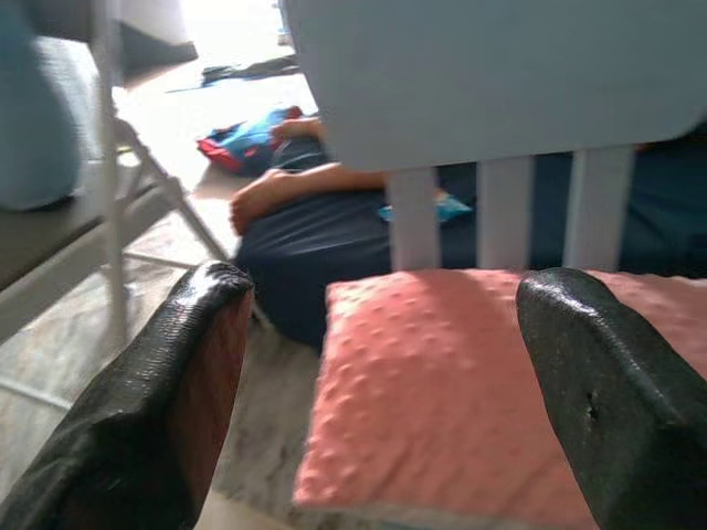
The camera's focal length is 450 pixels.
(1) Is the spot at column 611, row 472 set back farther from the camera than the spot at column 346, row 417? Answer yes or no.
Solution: No.
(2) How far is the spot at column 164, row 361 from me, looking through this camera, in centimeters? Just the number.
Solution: 6
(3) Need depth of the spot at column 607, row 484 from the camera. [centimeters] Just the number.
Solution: 7
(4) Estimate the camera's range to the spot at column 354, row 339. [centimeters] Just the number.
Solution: 37
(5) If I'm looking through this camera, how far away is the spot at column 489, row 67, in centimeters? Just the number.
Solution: 36
